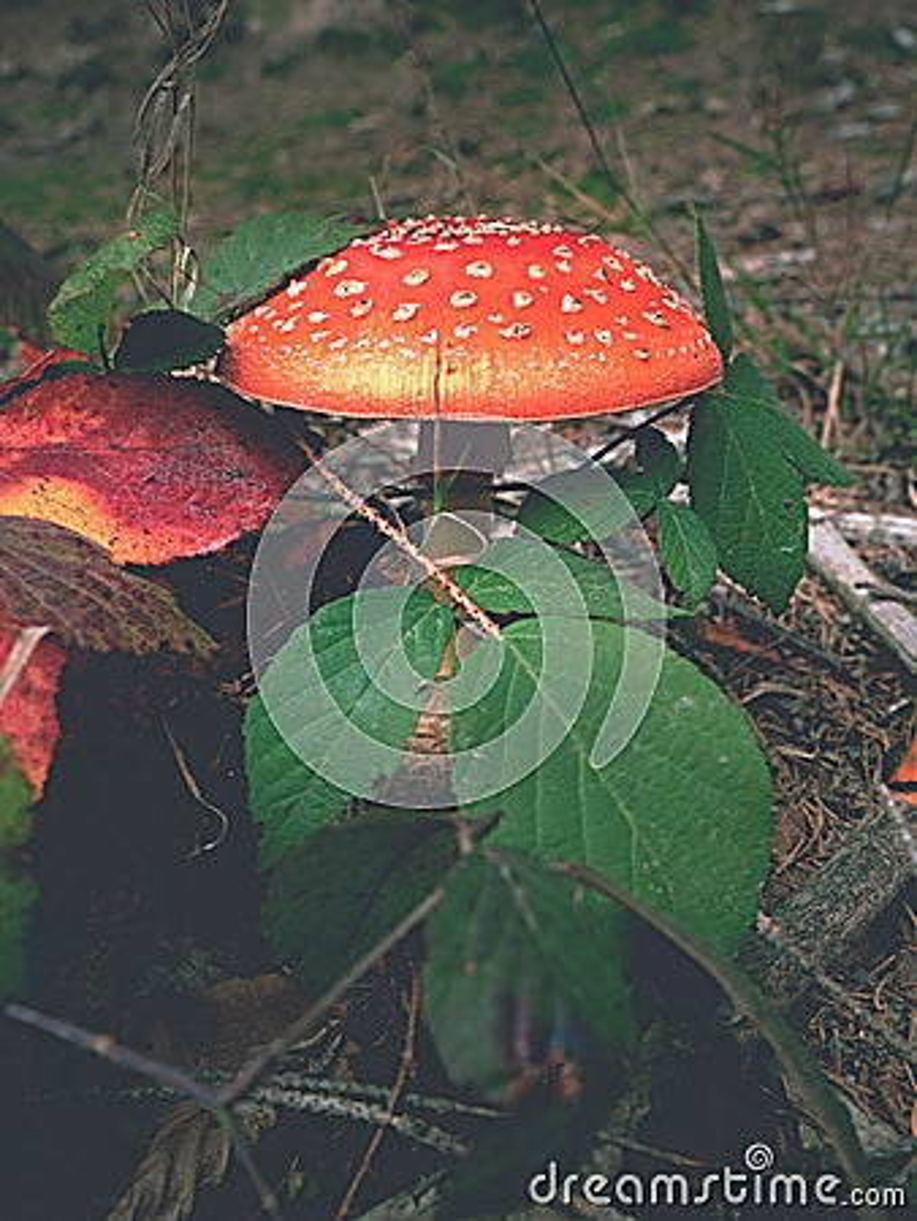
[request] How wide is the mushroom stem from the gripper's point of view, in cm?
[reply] 1.8 centimetres.
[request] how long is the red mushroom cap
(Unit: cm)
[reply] 11.3 centimetres.
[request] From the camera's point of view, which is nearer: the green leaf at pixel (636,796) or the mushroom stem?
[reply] The green leaf.
